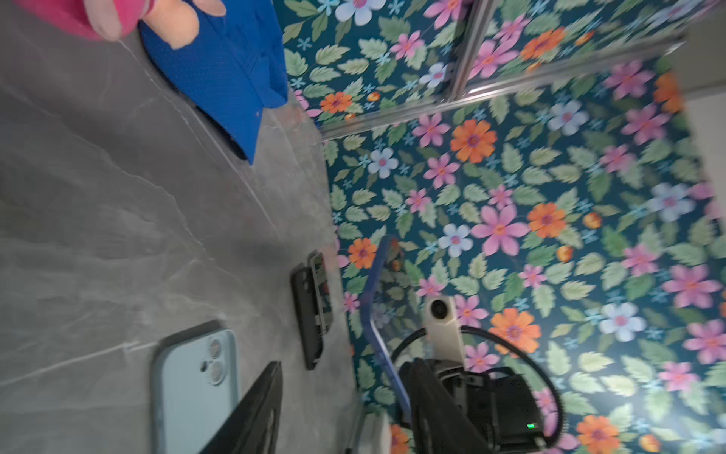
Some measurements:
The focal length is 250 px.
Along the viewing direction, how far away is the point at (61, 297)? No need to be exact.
131 mm
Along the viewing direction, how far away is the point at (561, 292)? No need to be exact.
652 mm
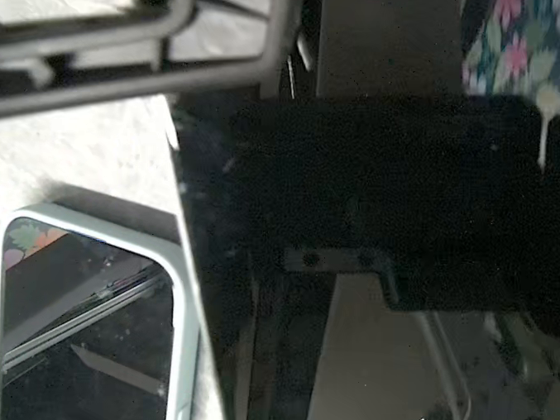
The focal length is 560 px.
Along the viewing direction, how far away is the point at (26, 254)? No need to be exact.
206 mm
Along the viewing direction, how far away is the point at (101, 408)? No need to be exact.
205 mm
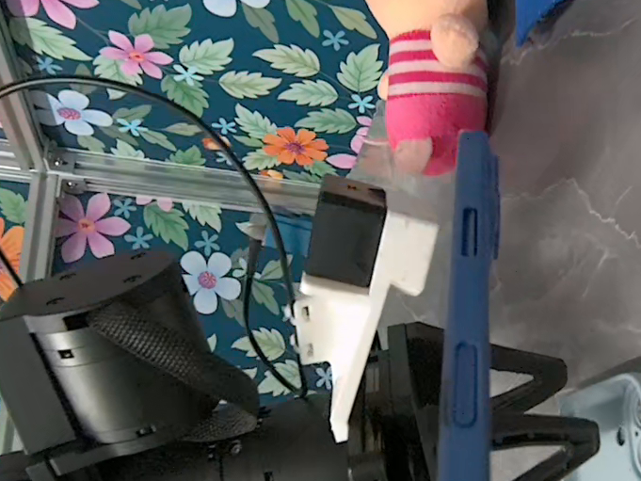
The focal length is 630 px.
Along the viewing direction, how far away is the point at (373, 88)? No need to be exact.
794 mm
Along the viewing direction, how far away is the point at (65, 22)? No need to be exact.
740 mm
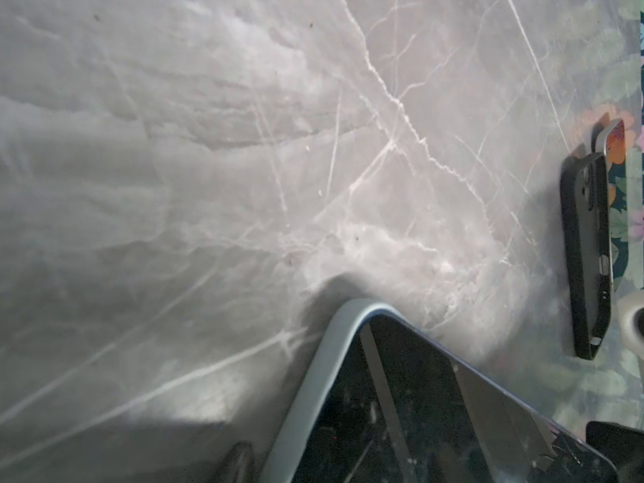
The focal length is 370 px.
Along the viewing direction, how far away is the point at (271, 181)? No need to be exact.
103 mm
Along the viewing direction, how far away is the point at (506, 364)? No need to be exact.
200 mm
